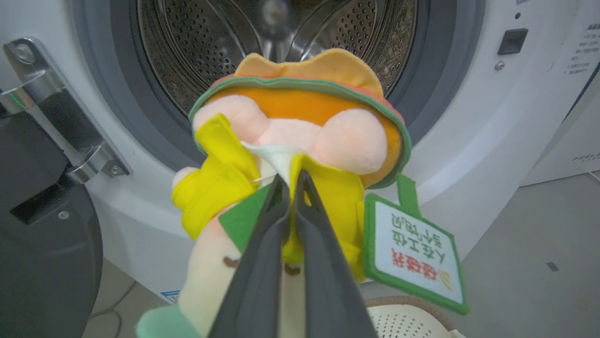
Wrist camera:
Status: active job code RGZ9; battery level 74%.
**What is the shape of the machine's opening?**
The machine's opening is round.

**How far does the plush toy @ (300, 136) lie from the point of view of this shot in cm? Reply in plain English.**
12.4 cm or so.

**Is the steel drum @ (276, 47) in front of point (52, 266), as seen from the camera?**
No

**Is the gap between the camera and point (220, 196) smaller than 20 cm?**
Yes

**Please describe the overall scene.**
A gripper is holding a plush toy in yellow clothing in front of the open door of a front-loading washing machine. The machine has a white body and a perforated metal drum. Part of a pale perforated container is visible below the toy, and the floor is grey.

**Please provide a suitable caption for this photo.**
A gripper holds a colourful plush toy before an open washing machine.

**Measure the steel drum @ (276, 47) to the plush toy @ (300, 136), straight line. Use cm. Reply in plain English.**
I'd say 50.0 cm.

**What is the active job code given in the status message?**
The active job code is RGZ9.

